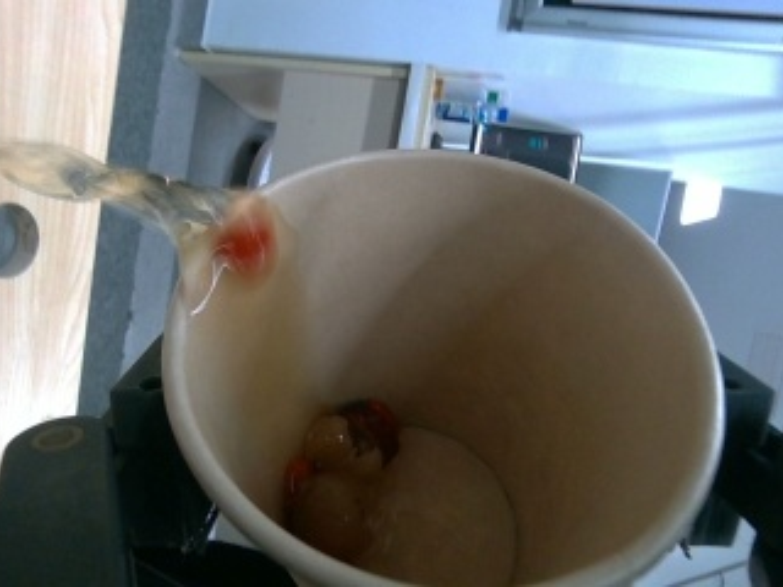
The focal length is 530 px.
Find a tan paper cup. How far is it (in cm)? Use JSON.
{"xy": [471, 299], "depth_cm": 12.0}
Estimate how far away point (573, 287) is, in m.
0.095
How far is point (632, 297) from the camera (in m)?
0.085
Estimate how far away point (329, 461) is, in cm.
12.6
